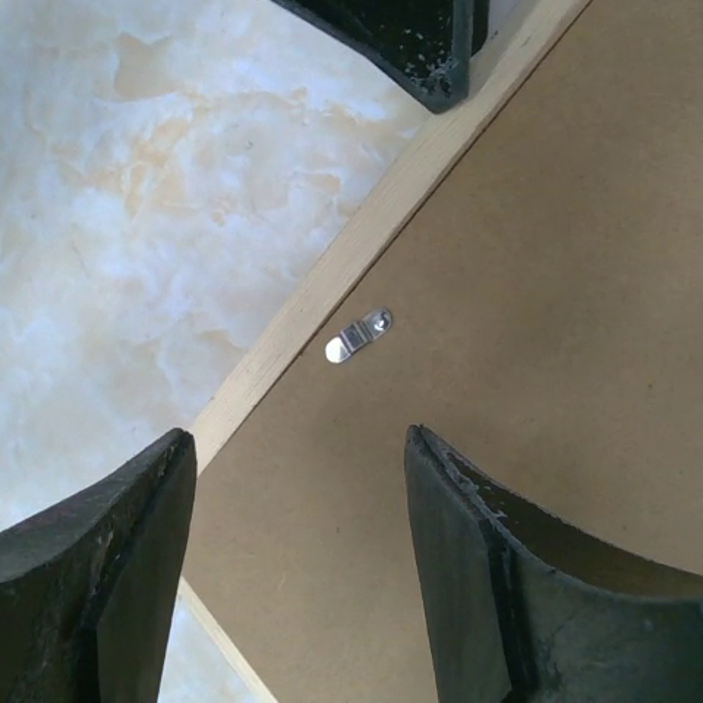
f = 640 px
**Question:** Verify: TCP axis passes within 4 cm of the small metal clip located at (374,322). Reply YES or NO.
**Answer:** YES.

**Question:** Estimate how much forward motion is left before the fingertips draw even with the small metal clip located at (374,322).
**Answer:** 0.051 m.

